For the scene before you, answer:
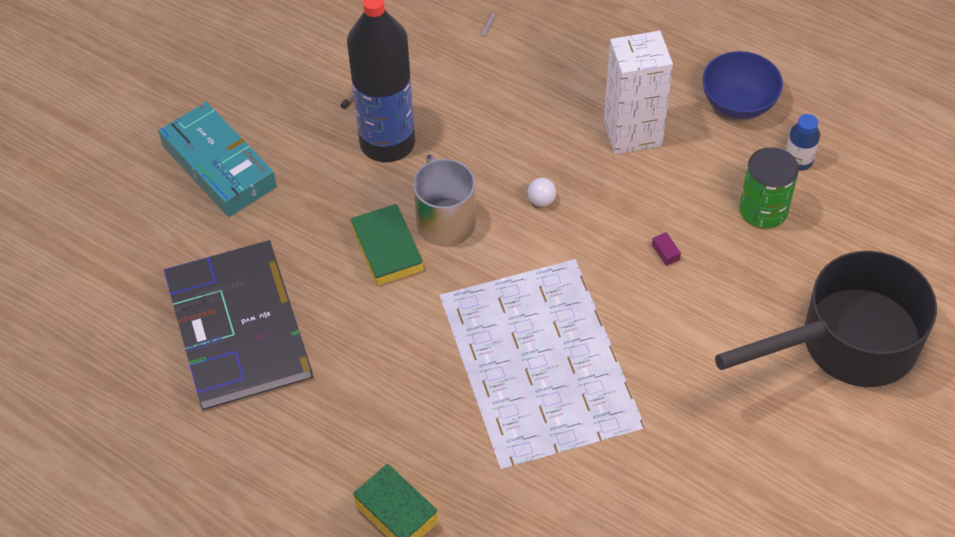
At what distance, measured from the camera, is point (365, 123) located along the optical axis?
7.826 ft

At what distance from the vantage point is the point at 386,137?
2400 mm

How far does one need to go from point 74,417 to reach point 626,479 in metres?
0.771

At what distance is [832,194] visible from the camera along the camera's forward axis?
7.886 feet

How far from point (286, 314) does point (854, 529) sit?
2.758ft

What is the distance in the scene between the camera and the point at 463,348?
7.412ft

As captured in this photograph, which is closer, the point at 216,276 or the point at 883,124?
the point at 216,276

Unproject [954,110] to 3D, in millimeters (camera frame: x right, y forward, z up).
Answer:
(752, 2492, 249)

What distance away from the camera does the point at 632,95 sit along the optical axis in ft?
7.687

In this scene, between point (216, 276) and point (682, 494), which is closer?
point (682, 494)

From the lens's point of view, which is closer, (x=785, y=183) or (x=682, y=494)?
(x=682, y=494)

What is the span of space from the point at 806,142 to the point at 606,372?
1.579 feet

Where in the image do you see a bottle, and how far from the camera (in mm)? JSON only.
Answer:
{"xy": [804, 141], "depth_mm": 2375}

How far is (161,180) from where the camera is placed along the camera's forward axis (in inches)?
95.98

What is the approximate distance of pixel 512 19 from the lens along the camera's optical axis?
2.616 m

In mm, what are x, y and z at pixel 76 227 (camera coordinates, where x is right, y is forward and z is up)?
(-606, 2390, 61)

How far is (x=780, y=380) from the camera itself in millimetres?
2222

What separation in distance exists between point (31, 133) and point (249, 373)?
0.596 meters

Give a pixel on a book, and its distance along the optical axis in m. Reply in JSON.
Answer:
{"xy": [237, 324], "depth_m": 2.260}
